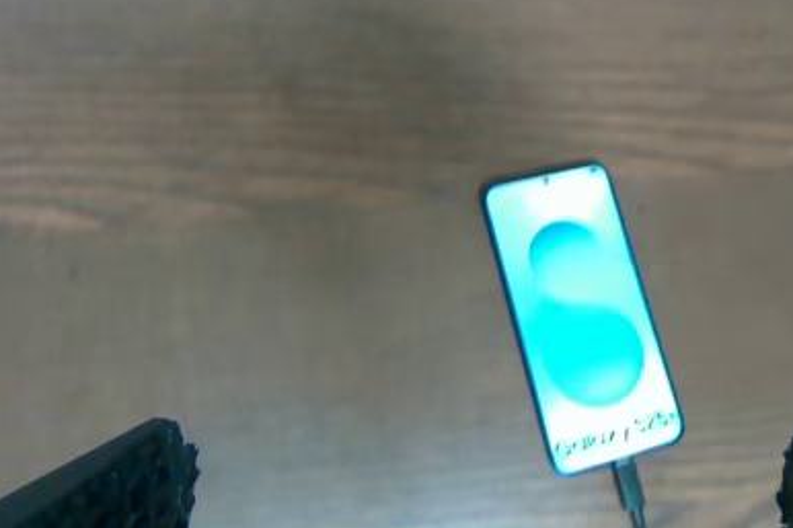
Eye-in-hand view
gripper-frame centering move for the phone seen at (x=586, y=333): 2.0 in right, then 5.4 in down
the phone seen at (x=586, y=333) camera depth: 14.1 in
